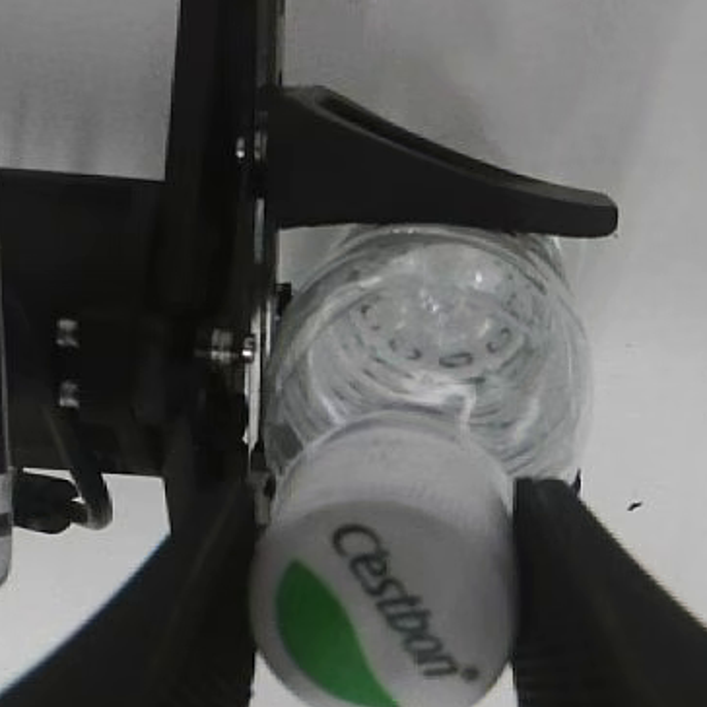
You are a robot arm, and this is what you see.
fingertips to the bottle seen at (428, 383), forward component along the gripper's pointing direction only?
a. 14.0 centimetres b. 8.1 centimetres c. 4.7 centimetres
c
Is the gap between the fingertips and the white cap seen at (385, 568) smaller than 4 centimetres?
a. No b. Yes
b
